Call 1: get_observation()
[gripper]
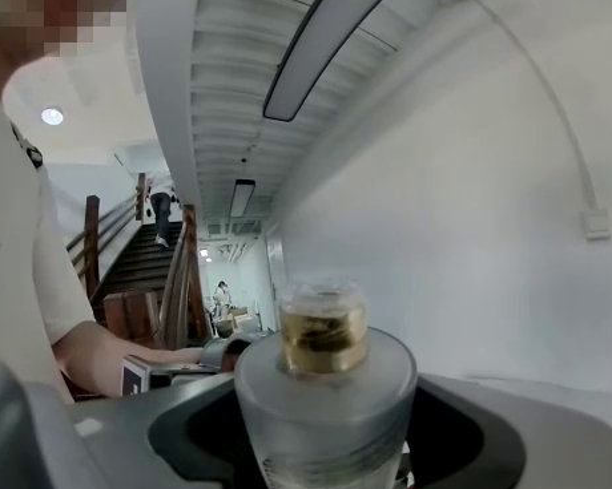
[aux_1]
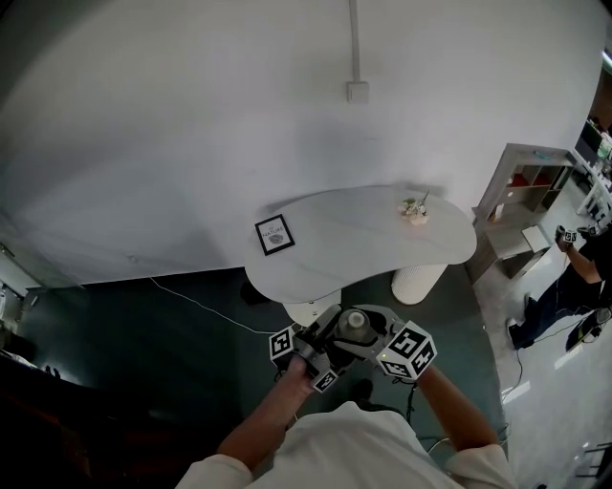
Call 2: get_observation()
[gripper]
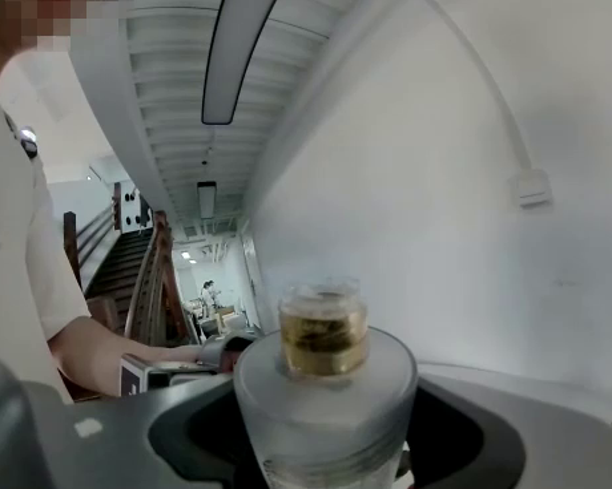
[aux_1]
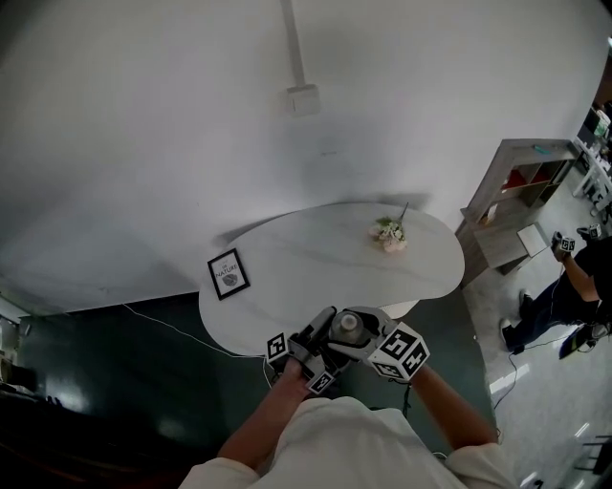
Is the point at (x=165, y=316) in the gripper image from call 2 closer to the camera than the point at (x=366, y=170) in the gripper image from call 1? No.
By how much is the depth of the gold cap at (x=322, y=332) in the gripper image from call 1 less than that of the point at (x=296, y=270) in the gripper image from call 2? 1.71 m.
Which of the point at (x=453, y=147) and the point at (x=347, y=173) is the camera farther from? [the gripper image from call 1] The point at (x=347, y=173).
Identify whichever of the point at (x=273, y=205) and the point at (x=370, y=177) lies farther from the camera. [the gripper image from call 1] The point at (x=273, y=205).
